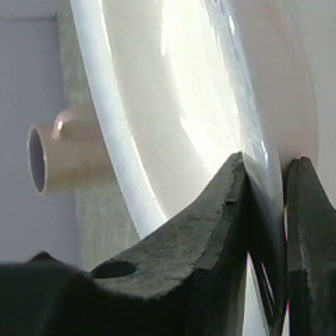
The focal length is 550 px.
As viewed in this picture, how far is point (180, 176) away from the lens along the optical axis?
0.766 ft

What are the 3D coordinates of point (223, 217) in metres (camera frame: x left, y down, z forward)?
(-0.010, 0.009, 0.099)

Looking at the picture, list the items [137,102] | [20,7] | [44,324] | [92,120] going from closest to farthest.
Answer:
1. [44,324]
2. [137,102]
3. [92,120]
4. [20,7]

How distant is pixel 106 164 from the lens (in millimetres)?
717

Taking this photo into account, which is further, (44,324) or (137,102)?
(137,102)

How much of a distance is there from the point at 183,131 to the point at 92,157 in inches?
19.11

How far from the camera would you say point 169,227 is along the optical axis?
97 mm

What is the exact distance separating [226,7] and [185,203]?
0.118 metres

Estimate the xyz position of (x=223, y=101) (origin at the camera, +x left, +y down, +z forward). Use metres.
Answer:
(-0.020, -0.024, 0.200)

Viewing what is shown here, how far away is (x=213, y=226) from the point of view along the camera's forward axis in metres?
0.095

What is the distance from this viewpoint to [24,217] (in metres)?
1.029

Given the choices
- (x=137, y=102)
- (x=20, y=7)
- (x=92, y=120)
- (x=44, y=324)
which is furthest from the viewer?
(x=20, y=7)

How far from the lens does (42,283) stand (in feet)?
0.121

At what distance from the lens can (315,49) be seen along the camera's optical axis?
0.286 metres

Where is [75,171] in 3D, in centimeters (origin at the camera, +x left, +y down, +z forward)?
(10.7, 0.3, 70.4)

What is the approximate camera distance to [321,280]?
3.4 centimetres

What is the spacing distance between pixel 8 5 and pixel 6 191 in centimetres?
31.4

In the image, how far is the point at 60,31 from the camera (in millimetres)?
992

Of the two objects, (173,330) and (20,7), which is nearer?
(173,330)

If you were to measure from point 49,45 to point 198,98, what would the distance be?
0.880m

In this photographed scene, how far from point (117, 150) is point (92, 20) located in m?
0.058

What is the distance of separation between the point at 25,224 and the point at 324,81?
82.1 centimetres
